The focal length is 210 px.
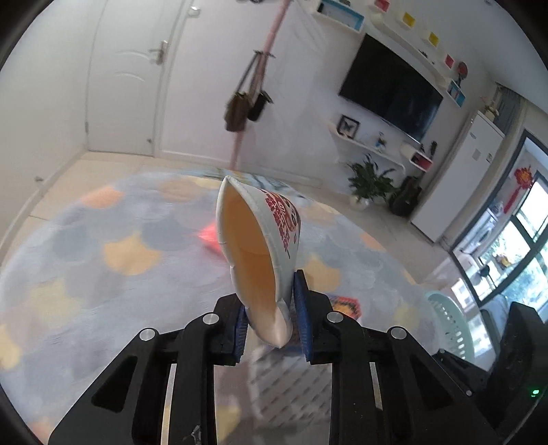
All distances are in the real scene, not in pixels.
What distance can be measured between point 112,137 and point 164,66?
80.1cm

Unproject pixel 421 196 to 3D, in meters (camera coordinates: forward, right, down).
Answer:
(2.171, 1.856, -0.388)

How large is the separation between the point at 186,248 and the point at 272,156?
1.692 m

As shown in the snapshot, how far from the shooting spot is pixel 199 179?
0.850 ft

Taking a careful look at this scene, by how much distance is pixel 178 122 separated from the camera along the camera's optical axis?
1418 mm

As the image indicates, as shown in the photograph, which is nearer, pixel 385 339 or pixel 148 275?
pixel 385 339

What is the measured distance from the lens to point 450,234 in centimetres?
208.2

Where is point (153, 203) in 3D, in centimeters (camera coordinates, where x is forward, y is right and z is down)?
(20.7, -13.3, -2.6)

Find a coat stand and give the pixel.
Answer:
(269, 43)

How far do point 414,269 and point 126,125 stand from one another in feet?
9.438

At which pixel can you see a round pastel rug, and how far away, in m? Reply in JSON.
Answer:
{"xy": [102, 239], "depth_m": 0.153}

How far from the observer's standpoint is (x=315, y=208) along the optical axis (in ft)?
1.026

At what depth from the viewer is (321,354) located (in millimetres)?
62

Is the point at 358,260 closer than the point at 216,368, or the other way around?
the point at 216,368

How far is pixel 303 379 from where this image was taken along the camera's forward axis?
0.127m

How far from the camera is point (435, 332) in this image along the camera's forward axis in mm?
216

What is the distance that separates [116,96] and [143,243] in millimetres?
1867

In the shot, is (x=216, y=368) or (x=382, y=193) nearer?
(x=216, y=368)

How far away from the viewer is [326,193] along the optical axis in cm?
200.9

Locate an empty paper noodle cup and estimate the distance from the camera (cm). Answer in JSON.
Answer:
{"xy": [260, 246], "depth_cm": 9.1}
